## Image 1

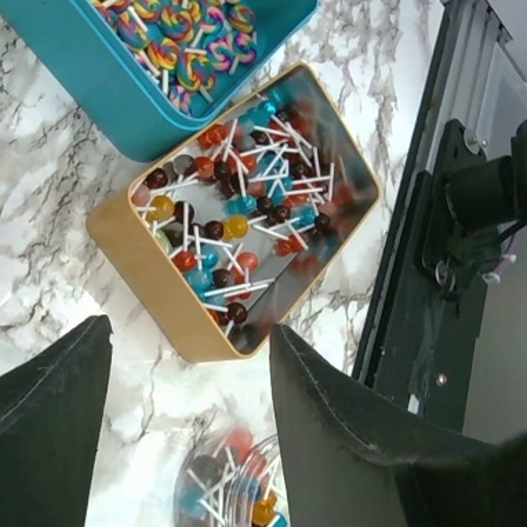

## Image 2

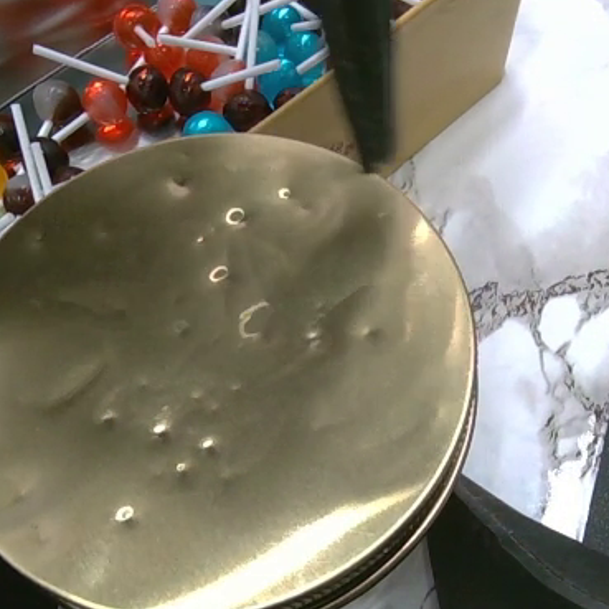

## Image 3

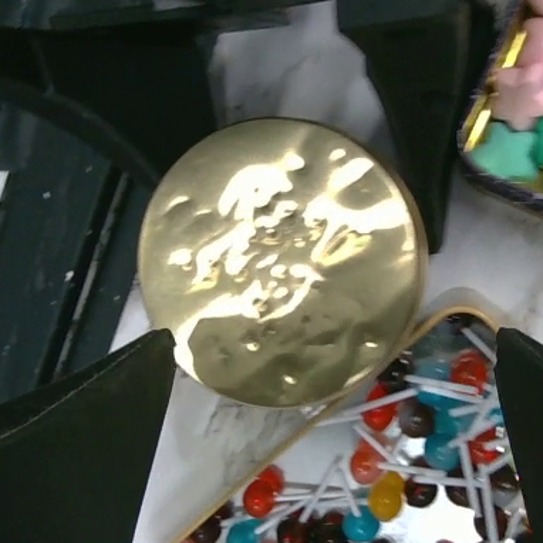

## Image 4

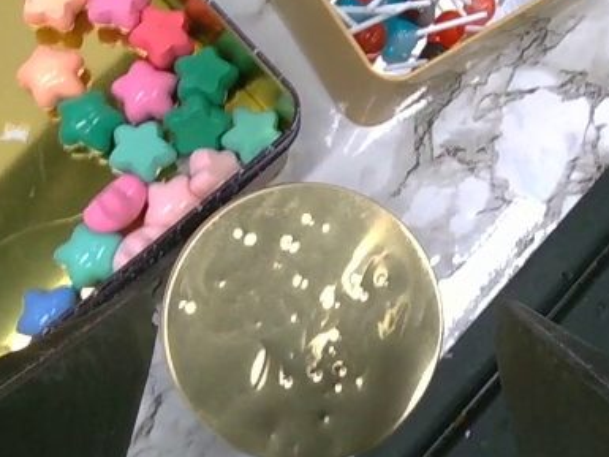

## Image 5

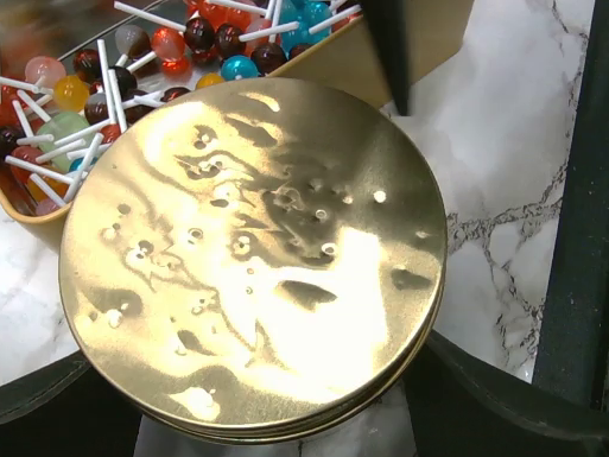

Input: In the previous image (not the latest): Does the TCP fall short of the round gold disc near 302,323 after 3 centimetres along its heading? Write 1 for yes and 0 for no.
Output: 0
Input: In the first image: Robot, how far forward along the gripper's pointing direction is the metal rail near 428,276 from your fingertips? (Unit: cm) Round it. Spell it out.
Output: Twenty-three centimetres.
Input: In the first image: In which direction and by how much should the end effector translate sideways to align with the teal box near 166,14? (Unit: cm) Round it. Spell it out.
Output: Left two centimetres.
